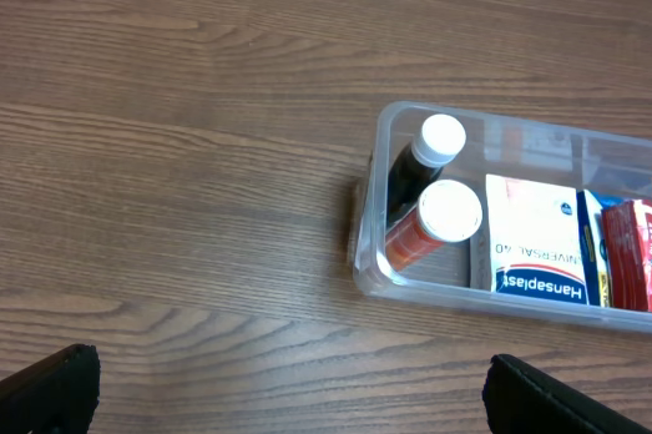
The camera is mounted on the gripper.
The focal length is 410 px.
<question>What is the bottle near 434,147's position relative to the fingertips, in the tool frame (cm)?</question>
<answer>Right 9.1 centimetres, up 0.4 centimetres, forward 18.0 centimetres</answer>
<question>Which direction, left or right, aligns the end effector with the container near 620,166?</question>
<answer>Right</answer>
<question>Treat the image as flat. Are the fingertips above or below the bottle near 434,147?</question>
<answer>Below</answer>
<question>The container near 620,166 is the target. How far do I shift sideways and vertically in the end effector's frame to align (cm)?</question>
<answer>Right 25.5 centimetres, down 2.3 centimetres</answer>
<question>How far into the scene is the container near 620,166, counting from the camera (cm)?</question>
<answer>31.0 centimetres</answer>
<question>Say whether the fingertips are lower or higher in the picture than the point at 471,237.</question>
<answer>Lower</answer>
